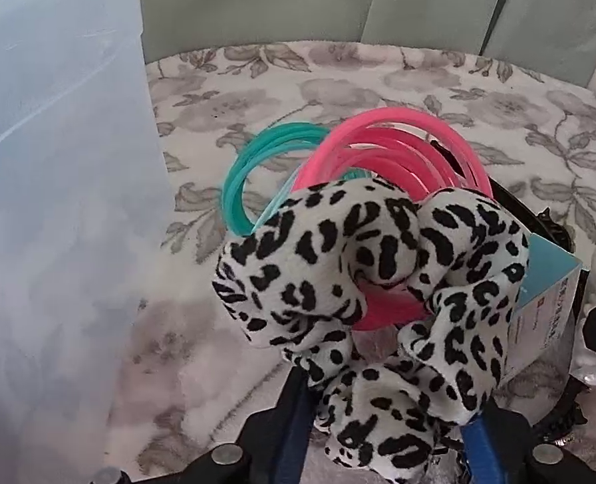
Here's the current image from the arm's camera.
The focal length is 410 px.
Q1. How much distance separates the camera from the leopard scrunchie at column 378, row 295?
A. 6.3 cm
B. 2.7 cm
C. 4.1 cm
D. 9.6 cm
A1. D. 9.6 cm

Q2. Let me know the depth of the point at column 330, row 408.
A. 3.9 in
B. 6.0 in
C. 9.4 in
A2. A. 3.9 in

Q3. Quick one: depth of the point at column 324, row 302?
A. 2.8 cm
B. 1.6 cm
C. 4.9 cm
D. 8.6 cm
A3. D. 8.6 cm

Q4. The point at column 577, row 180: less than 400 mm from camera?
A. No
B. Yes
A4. B. Yes

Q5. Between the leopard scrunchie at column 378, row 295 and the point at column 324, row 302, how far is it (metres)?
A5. 0.017 m.

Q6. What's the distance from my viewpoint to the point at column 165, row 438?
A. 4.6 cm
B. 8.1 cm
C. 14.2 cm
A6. C. 14.2 cm

